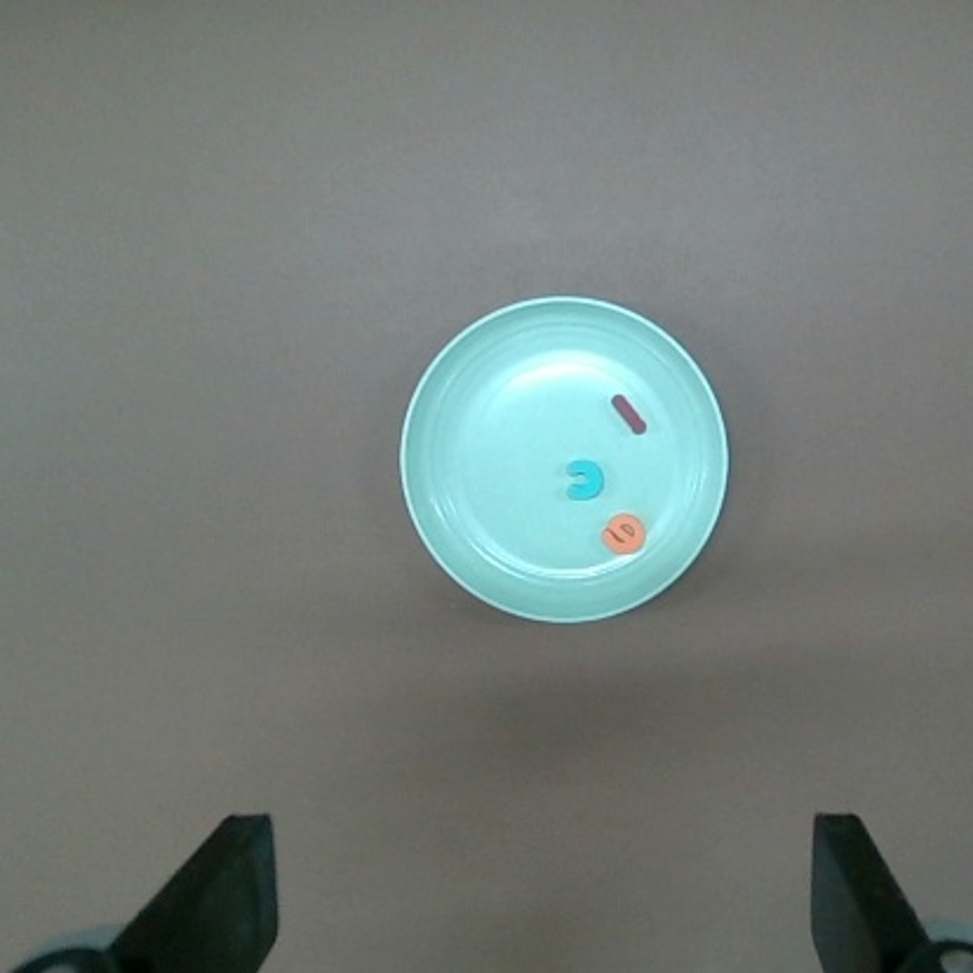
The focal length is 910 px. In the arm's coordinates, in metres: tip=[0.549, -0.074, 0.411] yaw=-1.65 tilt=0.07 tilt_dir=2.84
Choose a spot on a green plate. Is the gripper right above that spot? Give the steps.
Green plate: at (562, 454)
Where the gripper would land: (598, 489)
Error right in the image ≈ -0.022 m
Error up in the image ≈ 0.022 m
Image right, in the arm's axes = (cos(yaw), sin(yaw)) = (cos(-1.65), sin(-1.65)) = (-0.079, -0.997)
Image up, in the arm's axes = (-sin(yaw), cos(yaw)) = (0.997, -0.079)
Move = error right × image right + error up × image up = -0.022 × (-0.079, -0.997) + 0.022 × (0.997, -0.079) = (0.024, 0.020) m
Goal = tip + move = (0.549, -0.074) + (0.024, 0.020) = (0.573, -0.054) m
Distance to move = √(0.024² + 0.020²) = 0.031 m
Lined up (within 0.02 m)? 0.031 ≥ 0.02, so no
